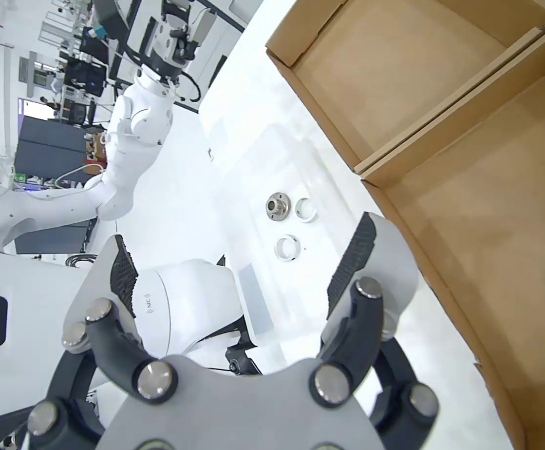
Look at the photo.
<question>What distance is there between point (178,387) and point (457,420)? Give it in inches.</question>
<answer>14 inches</answer>
<question>Taking depth into account, what's the distance between point (39,379) and point (24,273)? Give it in inches.</question>
<answer>6 inches</answer>
<question>If I'm looking through this camera, how far away is point (465,227)? Give it in inches.</question>
<answer>11 inches</answer>
<question>From point (465,227), how far is point (181,10)? Give it in inches.</question>
<answer>20 inches</answer>
<question>Check whether the distance from the camera to point (39,379) is below 5 inches. (yes/no)</question>
<answer>no</answer>
<question>point (457,420) or point (296,341) nearer to camera</question>
<answer>point (457,420)</answer>
<question>Between point (181,10) and point (178,387), which is nearer the lens?</question>
<answer>point (178,387)</answer>
<question>Quick one: depth of point (24,273)? Give it in inches.</question>
<answer>13 inches</answer>
